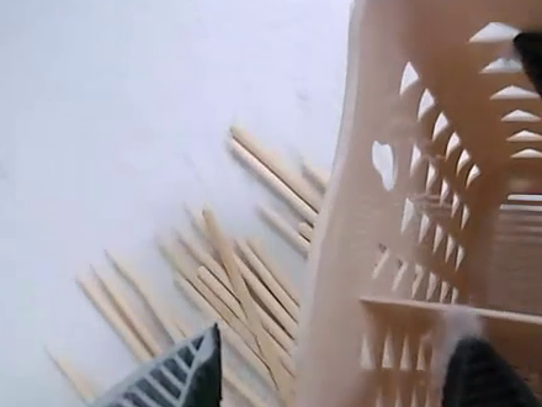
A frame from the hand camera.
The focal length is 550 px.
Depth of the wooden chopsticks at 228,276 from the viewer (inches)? ~10.9 inches.
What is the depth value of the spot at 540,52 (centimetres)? ~16.2 centimetres.
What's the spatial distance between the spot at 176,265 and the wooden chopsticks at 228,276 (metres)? ~0.029 metres.
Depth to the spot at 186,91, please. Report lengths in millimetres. ~315 millimetres.
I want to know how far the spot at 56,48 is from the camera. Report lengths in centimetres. ~34.6 centimetres.
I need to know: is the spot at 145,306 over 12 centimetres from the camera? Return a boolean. True
